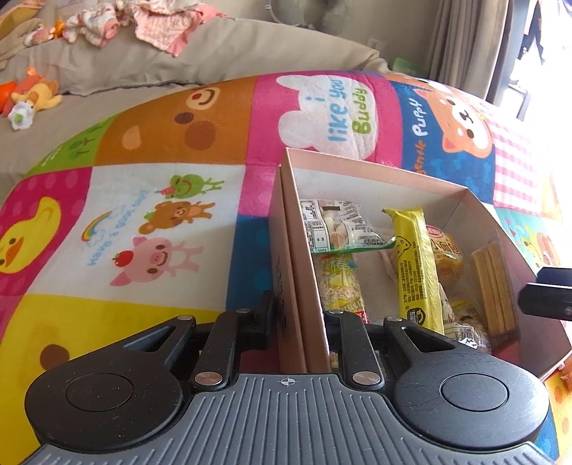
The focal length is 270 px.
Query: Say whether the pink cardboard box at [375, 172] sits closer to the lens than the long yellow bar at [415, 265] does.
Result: Nope
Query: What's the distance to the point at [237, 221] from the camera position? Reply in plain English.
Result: Somewhere near 222 mm.
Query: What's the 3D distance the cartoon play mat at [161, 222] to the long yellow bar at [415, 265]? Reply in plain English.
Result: The distance is about 206 mm.
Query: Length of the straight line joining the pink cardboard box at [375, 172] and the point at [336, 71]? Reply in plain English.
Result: My estimate is 257 mm.
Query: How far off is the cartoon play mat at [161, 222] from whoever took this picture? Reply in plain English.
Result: Somewhere near 219 mm.
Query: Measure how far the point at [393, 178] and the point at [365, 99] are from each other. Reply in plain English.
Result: Approximately 168 mm.
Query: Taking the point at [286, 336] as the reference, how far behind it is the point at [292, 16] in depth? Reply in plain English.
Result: Just about 648 mm.
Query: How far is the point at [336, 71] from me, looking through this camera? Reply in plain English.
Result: Approximately 361 mm.
